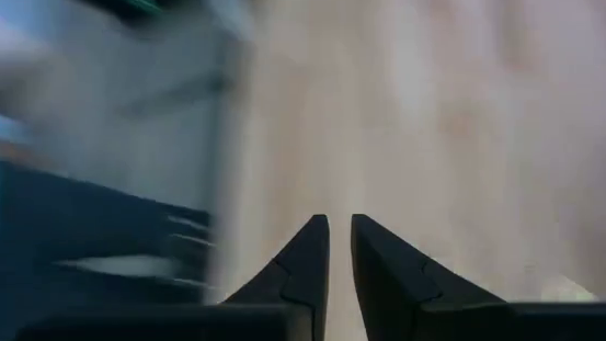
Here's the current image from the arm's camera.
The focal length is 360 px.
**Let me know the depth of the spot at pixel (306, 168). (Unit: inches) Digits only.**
13.9

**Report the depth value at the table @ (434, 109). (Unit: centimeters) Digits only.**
30.8

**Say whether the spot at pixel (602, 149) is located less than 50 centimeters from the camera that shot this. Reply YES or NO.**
YES

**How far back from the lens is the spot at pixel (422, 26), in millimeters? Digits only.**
342

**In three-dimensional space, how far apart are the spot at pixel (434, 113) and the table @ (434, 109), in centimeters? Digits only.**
0.4

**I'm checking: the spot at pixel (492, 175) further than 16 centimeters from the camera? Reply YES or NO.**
YES

